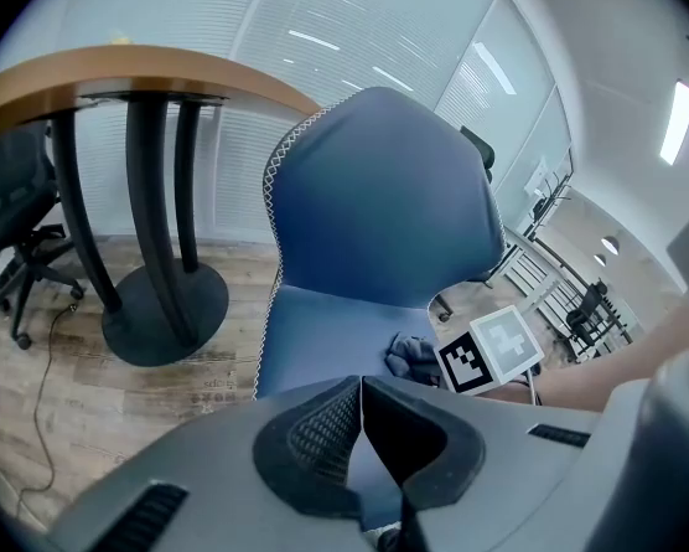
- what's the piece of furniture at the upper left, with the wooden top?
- a round table
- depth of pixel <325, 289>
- 14.4 inches
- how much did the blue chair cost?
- can't tell from the photo
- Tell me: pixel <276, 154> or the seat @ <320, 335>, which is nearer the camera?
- pixel <276, 154>
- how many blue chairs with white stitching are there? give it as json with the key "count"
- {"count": 1}
